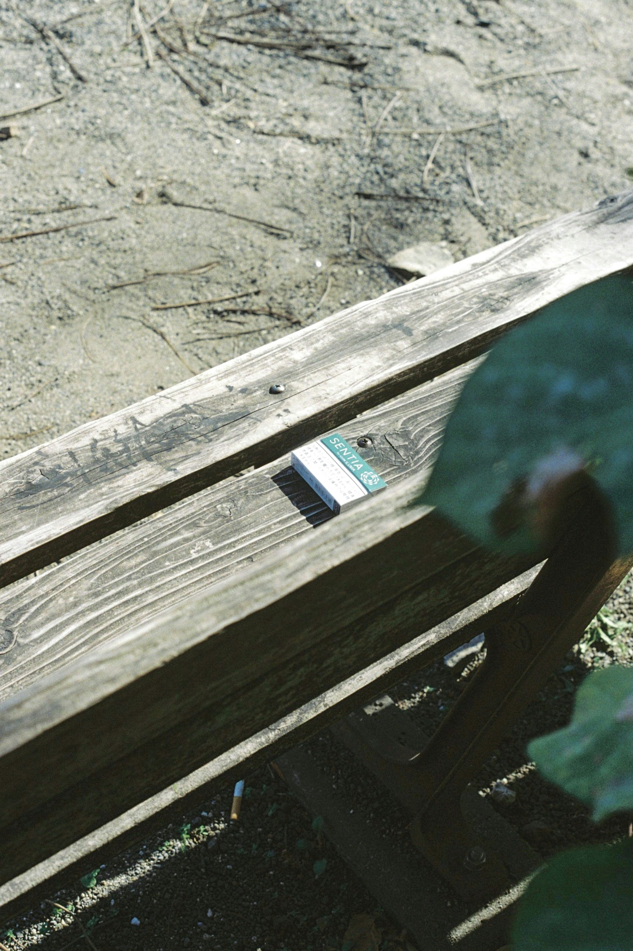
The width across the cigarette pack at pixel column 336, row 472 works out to 5cm.
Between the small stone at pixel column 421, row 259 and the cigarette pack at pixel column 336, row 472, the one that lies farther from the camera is the small stone.
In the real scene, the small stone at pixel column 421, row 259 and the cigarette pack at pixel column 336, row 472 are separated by 77cm, point to point.
